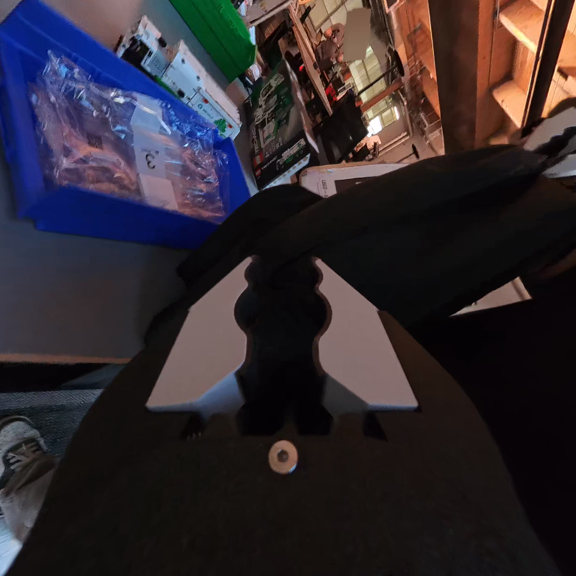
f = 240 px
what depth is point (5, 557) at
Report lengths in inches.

22.9 inches.

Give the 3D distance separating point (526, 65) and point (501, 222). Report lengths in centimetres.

620.7 centimetres.

